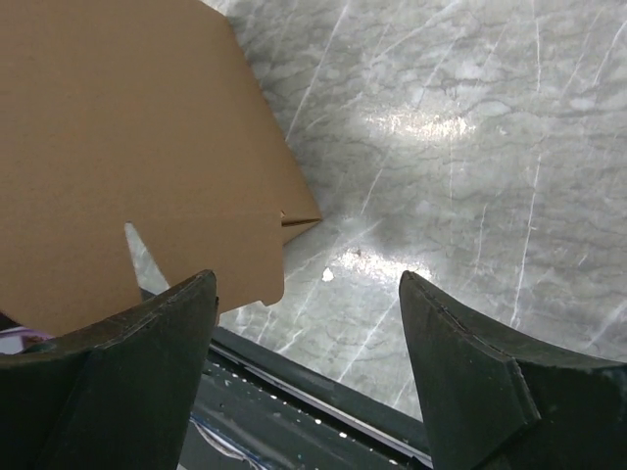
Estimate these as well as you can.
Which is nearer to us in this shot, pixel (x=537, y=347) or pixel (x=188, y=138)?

Pixel (x=537, y=347).

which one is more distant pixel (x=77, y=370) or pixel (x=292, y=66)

Pixel (x=292, y=66).

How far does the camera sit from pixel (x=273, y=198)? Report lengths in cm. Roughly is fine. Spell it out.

Twenty-two centimetres.

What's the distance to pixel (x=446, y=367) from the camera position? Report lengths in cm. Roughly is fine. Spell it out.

Ten centimetres.

